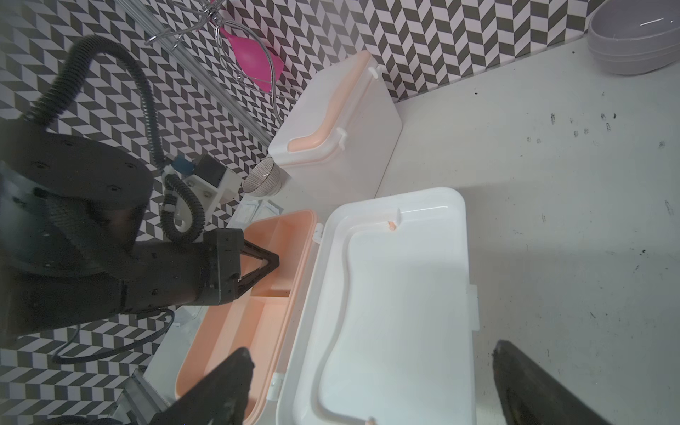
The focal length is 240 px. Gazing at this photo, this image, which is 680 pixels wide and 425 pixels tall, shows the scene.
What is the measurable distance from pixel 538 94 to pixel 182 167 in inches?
19.77

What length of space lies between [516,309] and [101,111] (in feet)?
2.86

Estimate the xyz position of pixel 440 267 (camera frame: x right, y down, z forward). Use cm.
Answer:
(7.0, 3.6, 19.5)

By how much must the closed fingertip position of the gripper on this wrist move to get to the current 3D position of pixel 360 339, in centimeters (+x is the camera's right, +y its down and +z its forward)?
(0.4, 4.3, 10.6)

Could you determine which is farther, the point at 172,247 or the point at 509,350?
the point at 172,247

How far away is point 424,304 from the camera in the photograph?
0.19 meters

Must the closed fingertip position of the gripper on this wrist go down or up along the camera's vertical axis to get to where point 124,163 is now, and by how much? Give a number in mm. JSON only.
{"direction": "up", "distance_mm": 88}

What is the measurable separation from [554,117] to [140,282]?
0.52 m

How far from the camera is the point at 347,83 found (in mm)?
378

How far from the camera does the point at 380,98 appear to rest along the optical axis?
1.424 ft

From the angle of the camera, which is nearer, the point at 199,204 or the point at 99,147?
the point at 99,147

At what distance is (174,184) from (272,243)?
0.14 meters

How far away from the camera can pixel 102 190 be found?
14.6 centimetres

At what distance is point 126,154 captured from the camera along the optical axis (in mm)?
167

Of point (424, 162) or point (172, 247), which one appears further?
point (424, 162)

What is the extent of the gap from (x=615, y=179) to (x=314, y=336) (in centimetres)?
35.8

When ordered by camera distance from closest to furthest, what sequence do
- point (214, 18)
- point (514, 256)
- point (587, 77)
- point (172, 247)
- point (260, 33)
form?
point (172, 247) < point (514, 256) < point (587, 77) < point (214, 18) < point (260, 33)

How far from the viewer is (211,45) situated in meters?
0.62

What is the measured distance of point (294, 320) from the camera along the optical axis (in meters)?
0.23

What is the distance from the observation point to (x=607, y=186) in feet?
0.86

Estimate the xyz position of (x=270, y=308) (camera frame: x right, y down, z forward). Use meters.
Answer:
(-0.106, 0.102, 0.296)

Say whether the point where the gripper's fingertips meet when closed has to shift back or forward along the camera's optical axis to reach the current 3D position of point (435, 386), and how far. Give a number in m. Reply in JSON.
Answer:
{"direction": "forward", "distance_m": 0.063}

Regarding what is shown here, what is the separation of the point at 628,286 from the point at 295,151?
1.317 ft

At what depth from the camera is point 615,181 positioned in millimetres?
262

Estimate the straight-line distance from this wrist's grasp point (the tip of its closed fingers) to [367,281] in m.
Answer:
0.13

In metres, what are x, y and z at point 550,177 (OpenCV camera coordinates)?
(0.245, -0.051, 0.298)

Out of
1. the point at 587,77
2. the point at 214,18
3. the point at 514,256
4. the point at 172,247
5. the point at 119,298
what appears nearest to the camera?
the point at 119,298
